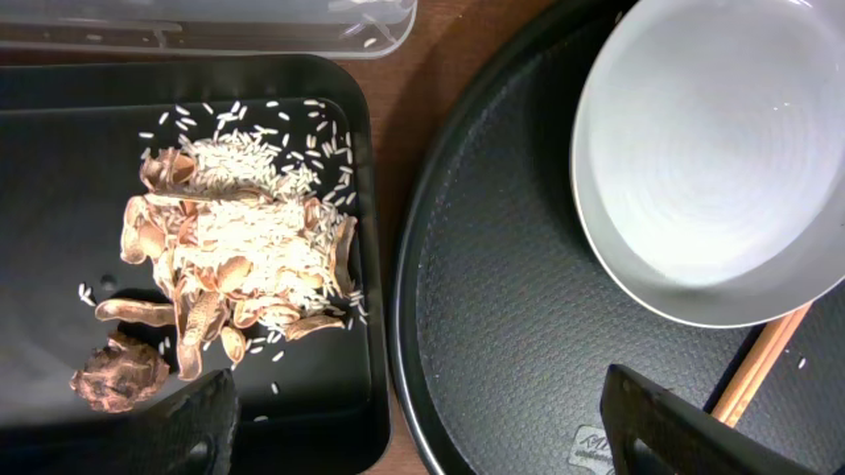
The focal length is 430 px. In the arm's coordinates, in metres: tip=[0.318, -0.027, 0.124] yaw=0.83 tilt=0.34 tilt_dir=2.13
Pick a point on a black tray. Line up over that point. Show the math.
Black tray: at (77, 110)
Where the gripper would land: (399, 278)
Error right in the picture ≈ -0.149 m
Error up in the picture ≈ 0.078 m
Picture right, in the arm's axes = (cos(yaw), sin(yaw)) = (cos(0.83), sin(0.83)) = (0.675, 0.738)
Picture up, in the arm's axes = (-sin(yaw), cos(yaw)) = (-0.738, 0.675)
Move = error right * picture right + error up * picture up = -0.149 * (0.675, 0.738) + 0.078 * (-0.738, 0.675) = (-0.158, -0.057) m
Target = tip + move = (0.318, -0.027) + (-0.158, -0.057) = (0.160, -0.084) m
Distance to move = sqrt((-0.158)^2 + (-0.057)^2) = 0.168 m
Lined up before the move (within 0.02 m)? 0.168 >= 0.02, so no
